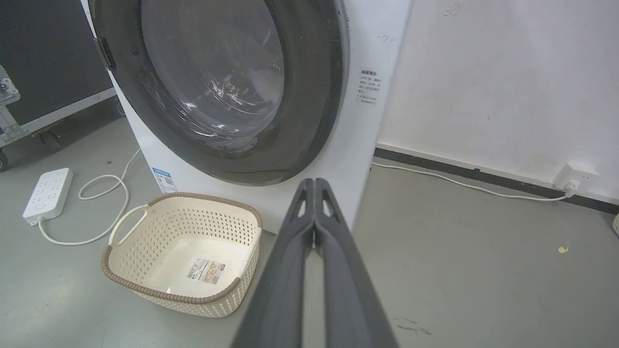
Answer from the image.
Seen from the camera, the spot at pixel (53, 169) lies further off than the spot at pixel (379, 64) by about 0.58 m.
The depth of the spot at pixel (192, 218) is 0.64 m.
Along the camera's viewing axis, the spot at pixel (306, 38) is 0.29 m out.
The spot at pixel (379, 64) and the spot at pixel (192, 218) are 0.60 m apart.
In this photo, of the spot at pixel (508, 307) and the spot at pixel (420, 55), the one closer to the camera is the spot at pixel (508, 307).
The camera sees the spot at pixel (50, 53) at a depth of 0.84 m.
